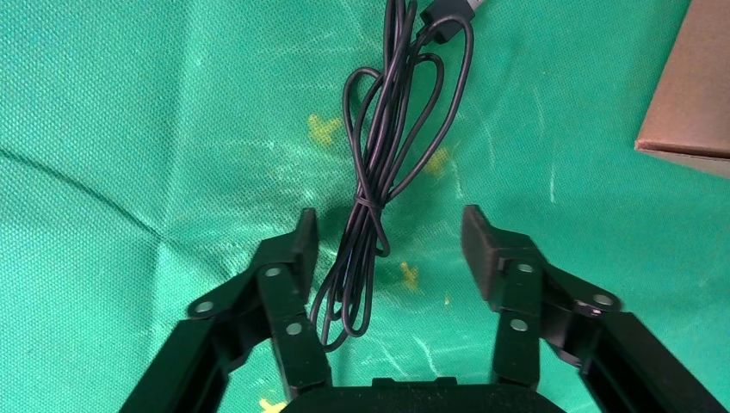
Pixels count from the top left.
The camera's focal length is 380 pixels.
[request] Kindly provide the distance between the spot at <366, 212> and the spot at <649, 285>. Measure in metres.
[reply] 0.207
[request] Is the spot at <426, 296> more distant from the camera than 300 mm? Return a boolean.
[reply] false
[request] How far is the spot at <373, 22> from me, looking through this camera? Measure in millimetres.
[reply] 152
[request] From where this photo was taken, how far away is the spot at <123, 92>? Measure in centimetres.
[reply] 13.6
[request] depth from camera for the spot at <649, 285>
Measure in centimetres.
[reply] 24.2
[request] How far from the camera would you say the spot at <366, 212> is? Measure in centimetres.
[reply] 16.1
